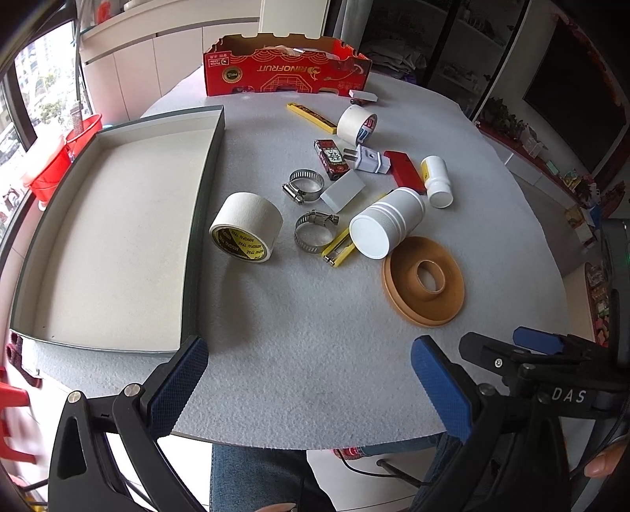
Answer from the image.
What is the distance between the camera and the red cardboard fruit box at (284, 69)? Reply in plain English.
Somewhere near 30.3 centimeters.

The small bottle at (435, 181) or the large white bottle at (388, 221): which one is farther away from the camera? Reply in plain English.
Probably the small bottle.

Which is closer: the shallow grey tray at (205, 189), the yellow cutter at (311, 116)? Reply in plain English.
The shallow grey tray is in front.

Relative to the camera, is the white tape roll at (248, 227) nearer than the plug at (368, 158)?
Yes

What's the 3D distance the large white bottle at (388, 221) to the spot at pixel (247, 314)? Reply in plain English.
Estimated: 12.2 centimeters.

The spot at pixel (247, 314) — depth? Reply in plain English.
It's 16.8 centimeters away.

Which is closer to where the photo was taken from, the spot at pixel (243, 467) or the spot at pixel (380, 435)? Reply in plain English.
That would be the spot at pixel (380, 435).

